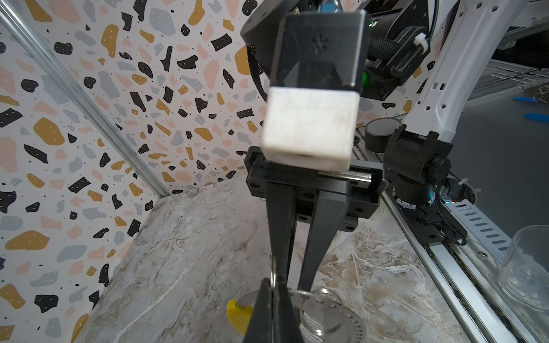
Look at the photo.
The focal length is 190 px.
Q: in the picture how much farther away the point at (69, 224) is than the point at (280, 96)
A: I'd say 16.6 inches.
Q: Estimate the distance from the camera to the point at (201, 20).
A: I'd estimate 19.0 inches.
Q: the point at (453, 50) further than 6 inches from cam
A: Yes
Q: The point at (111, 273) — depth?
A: 21.6 inches.
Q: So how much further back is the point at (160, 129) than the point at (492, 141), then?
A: by 8.0 inches
